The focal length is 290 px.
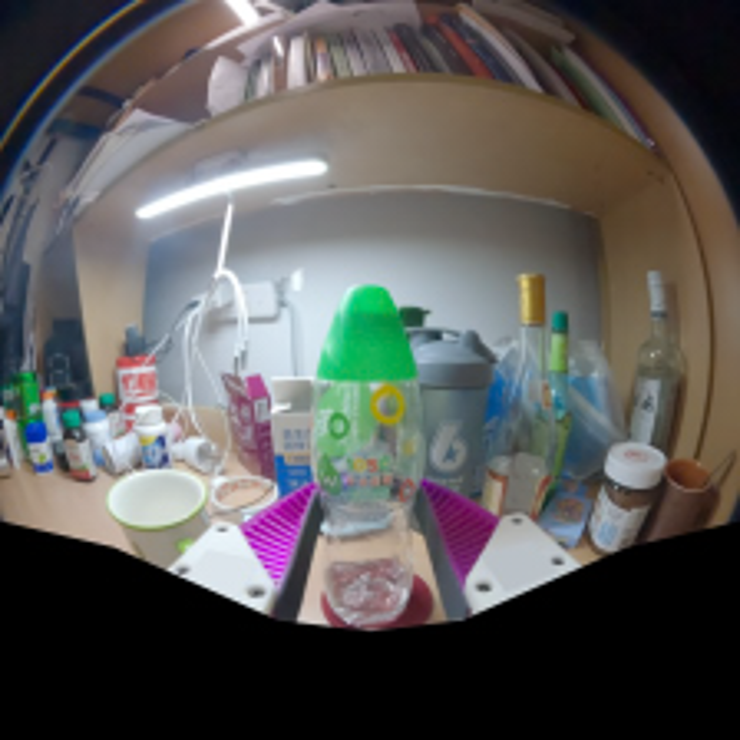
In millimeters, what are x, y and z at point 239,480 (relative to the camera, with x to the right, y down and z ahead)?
(-196, 168, 379)

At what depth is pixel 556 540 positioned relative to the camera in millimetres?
215

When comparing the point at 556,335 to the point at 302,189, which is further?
the point at 302,189

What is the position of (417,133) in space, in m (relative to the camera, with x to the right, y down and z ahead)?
(0.054, -0.267, 0.243)

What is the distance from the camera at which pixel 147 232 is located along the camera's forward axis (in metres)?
0.42

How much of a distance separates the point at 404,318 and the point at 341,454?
0.24 m

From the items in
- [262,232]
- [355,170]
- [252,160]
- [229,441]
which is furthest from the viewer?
[262,232]

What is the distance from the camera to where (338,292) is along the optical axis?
0.56 metres

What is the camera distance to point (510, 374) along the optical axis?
28.5 centimetres

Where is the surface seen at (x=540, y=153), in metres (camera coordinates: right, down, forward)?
(0.212, -0.268, 0.230)

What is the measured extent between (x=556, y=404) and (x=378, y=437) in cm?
28.1

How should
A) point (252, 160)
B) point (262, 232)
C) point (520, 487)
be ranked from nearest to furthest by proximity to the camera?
point (520, 487)
point (252, 160)
point (262, 232)

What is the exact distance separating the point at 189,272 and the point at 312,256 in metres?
0.34

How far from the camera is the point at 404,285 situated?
542 millimetres

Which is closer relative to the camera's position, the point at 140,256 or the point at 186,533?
the point at 186,533

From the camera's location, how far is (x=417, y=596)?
0.17 metres

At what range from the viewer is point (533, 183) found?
0.32 m

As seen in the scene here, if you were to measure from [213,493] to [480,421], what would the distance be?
0.35m

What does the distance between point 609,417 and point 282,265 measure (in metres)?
0.65

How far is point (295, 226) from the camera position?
55.6 centimetres

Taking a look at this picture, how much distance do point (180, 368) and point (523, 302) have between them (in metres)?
0.75

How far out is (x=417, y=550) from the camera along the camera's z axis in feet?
0.82

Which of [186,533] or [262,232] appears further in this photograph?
[262,232]
